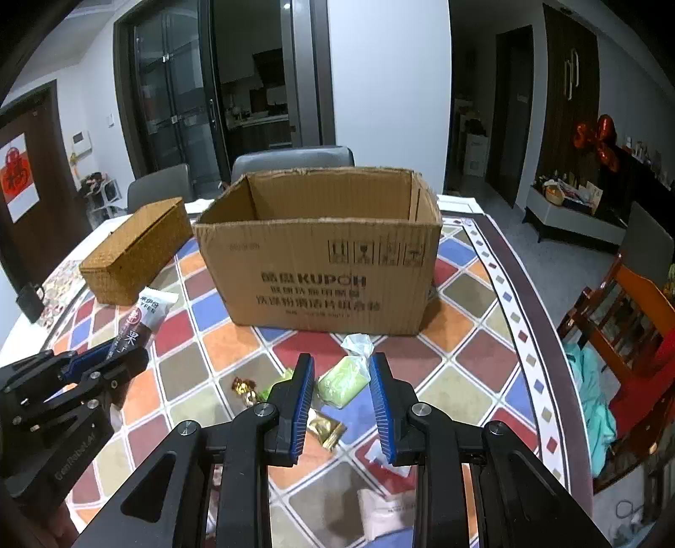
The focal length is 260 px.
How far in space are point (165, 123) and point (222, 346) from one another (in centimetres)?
184.9

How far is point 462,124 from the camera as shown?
266.9cm

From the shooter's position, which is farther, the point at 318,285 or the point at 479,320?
the point at 479,320

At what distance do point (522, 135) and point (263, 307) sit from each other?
2874mm

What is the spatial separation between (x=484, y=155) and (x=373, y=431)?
140.46 inches

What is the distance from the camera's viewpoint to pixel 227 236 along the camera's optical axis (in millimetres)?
215

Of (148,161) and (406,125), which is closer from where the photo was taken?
(406,125)

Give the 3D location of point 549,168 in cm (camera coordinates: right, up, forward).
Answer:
(184.1, 107.7, 155.6)

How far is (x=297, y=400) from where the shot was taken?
8.0 centimetres

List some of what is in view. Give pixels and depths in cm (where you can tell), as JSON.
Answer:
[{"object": "wooden chair", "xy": [624, 320]}, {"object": "cardboard box", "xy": [320, 261], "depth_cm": 22.6}, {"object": "small pale green wrapped snack", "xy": [343, 381], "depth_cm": 11.5}]

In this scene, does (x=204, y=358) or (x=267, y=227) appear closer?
(x=267, y=227)

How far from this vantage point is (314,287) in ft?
0.817

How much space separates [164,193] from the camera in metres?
0.771

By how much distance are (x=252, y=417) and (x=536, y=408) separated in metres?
0.288

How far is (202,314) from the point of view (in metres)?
0.336

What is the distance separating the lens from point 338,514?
0.157 meters

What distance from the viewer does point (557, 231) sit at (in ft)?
5.597

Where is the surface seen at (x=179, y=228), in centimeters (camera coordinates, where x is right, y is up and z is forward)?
(-34.8, 13.4, 47.3)
